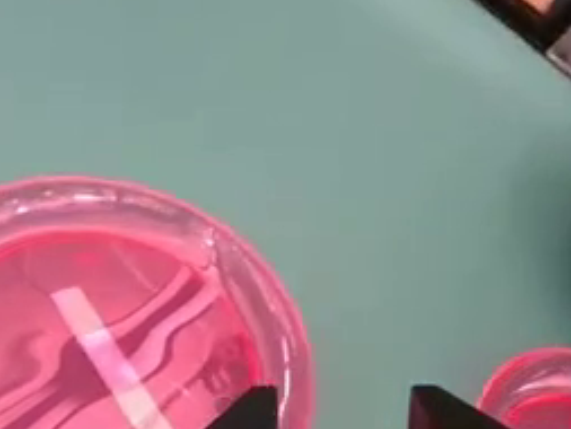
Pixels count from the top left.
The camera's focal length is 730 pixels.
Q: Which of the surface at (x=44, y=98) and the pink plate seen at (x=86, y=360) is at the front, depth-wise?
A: The pink plate seen at (x=86, y=360)
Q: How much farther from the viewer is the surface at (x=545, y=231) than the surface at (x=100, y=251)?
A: 12.4 cm
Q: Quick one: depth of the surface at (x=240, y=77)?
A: 40.4 cm
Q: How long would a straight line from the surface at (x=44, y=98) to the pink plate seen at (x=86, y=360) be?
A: 13.9 cm
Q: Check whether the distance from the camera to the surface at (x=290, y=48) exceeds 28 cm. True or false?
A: True
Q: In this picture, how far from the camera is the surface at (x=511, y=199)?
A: 42.0 cm
